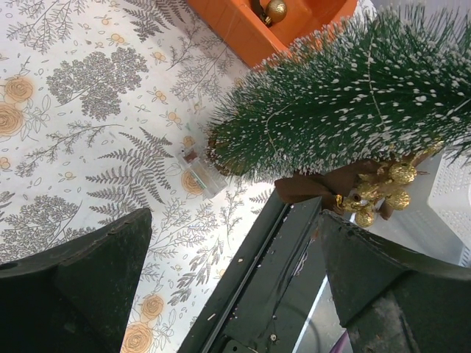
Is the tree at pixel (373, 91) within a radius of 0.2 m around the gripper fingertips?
yes

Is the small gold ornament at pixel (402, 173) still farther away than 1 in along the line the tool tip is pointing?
no

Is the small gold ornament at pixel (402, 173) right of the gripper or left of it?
right

